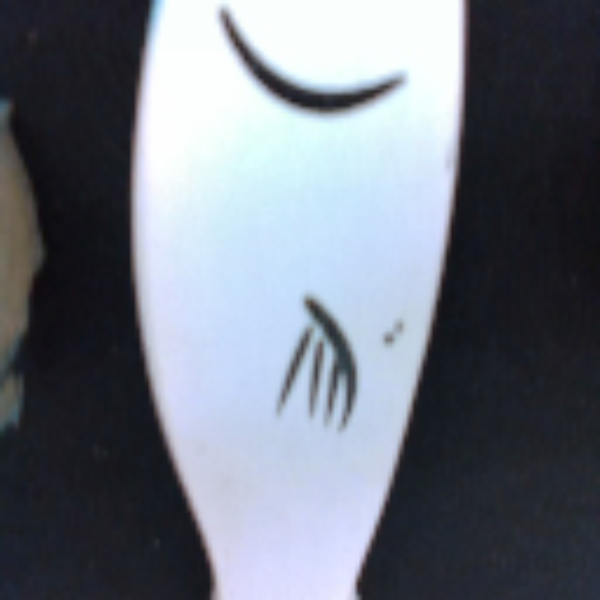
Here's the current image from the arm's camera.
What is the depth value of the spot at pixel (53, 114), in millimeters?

72 mm

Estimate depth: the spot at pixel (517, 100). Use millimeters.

72 mm

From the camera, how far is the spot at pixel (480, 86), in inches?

2.8 in

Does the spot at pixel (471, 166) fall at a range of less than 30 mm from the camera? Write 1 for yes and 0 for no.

0

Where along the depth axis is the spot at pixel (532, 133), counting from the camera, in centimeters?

7.4 cm

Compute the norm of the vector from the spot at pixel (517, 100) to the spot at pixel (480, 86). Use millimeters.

6 mm

